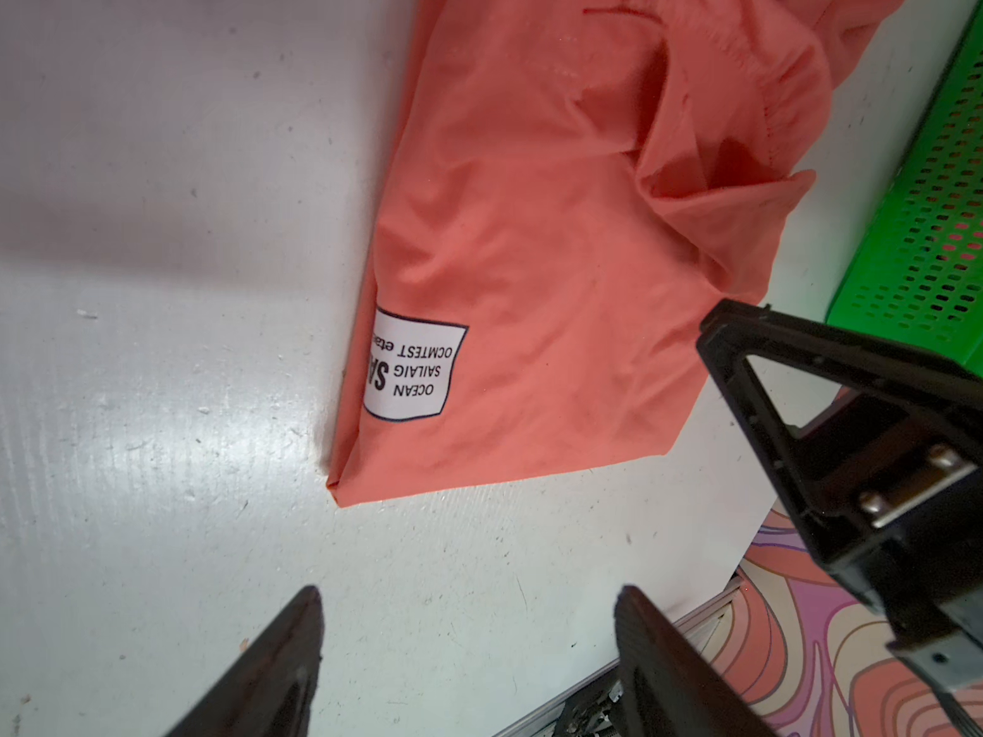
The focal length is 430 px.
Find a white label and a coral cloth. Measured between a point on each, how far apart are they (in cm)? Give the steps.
White label: at (412, 356), depth ≈ 14.8 cm
Coral cloth: at (589, 196), depth ≈ 16.8 cm
Gap across the image ≈ 9.0 cm
Depth gap = 16.8 - 14.8 = 2.0 cm
Distance = √(gap across the image² + depth gap²) = √(9.0² + 2.0²) = 9.2 cm
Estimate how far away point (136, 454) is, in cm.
13.0
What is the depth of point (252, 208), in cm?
11.9
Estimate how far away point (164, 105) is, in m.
0.10
